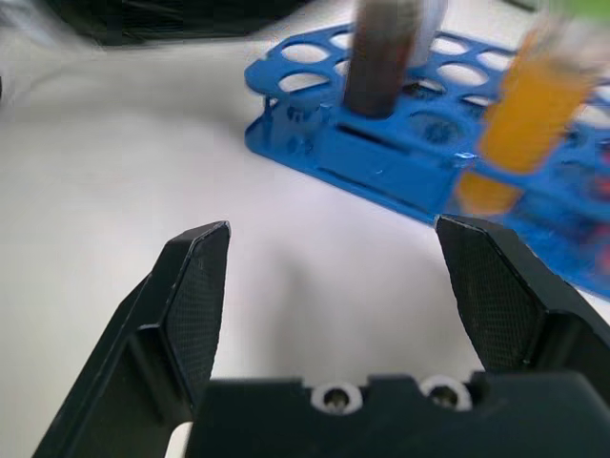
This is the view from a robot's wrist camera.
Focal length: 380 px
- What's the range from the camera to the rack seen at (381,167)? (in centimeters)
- That's 18.6 cm.
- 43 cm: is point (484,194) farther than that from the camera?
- no
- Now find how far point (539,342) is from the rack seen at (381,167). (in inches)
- 5.2 in
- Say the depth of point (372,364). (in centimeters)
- About 15.0 cm from the camera.
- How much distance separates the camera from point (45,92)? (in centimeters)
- Maybe 24.6 cm.
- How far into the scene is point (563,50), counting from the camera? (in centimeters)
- About 12.6 cm.
